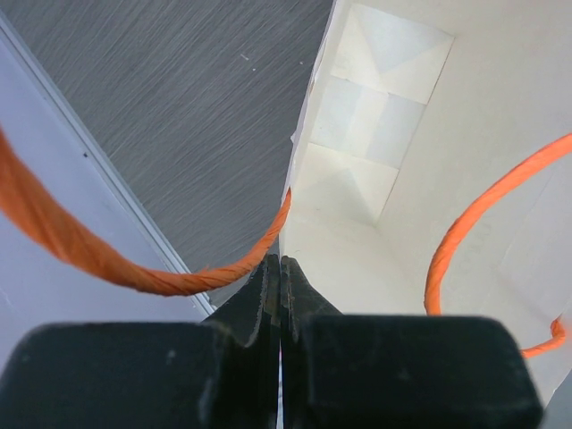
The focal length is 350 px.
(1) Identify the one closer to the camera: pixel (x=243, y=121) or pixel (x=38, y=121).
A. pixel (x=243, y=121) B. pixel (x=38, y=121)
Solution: A.
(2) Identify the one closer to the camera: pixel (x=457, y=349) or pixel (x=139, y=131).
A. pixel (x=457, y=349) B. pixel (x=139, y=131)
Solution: A.
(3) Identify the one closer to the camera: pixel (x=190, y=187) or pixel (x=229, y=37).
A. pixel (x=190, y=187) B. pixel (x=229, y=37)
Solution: B.
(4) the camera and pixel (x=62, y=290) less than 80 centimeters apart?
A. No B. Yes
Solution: B.
